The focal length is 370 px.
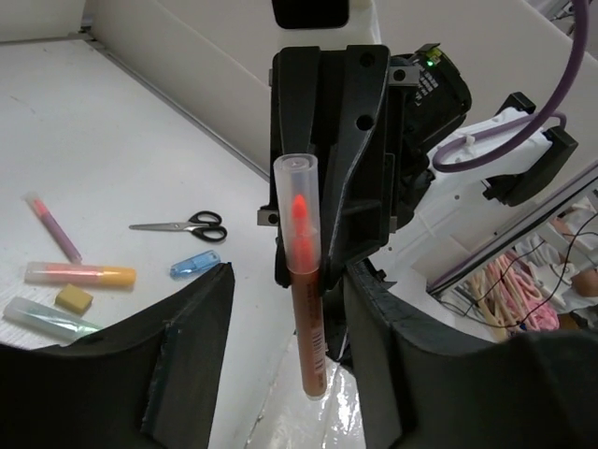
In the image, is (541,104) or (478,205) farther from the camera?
(541,104)

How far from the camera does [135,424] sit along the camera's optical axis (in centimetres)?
6.6

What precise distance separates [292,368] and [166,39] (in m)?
0.73

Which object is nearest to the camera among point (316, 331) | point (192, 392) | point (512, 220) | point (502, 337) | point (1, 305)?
point (192, 392)

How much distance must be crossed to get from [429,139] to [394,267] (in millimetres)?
295

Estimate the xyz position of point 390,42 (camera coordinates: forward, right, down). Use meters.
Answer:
(0.669, 0.163, -0.344)

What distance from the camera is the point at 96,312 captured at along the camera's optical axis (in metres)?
0.43

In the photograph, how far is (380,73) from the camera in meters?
0.17

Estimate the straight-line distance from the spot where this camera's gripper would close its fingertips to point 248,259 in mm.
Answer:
489

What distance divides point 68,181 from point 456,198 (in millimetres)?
545

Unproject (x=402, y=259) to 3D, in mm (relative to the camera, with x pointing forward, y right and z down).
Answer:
(529, 146, 43)

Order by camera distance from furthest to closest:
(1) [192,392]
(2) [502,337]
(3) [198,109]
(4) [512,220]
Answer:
(2) [502,337], (3) [198,109], (4) [512,220], (1) [192,392]

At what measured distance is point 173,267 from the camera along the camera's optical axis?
52.6 centimetres

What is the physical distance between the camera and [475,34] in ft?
2.06

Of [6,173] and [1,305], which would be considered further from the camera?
[6,173]

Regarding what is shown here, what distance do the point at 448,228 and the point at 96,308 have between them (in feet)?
1.52

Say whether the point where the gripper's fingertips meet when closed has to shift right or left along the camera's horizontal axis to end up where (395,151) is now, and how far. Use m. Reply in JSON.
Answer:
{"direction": "right", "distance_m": 0.056}

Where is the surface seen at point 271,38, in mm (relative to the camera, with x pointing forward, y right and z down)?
(730, -61, -383)

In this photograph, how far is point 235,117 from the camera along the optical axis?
83.9 cm

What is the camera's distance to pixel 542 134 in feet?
1.28

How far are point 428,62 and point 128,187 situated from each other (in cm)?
50.0

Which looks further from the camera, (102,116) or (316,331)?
(102,116)

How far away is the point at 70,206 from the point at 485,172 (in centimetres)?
53.1

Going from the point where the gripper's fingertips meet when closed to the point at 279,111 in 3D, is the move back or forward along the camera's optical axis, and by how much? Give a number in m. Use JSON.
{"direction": "forward", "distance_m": 0.020}

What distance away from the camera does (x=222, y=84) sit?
0.81 m

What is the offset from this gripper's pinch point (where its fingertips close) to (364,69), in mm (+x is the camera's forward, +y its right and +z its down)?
(17, 35, -89)

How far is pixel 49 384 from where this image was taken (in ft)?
0.15
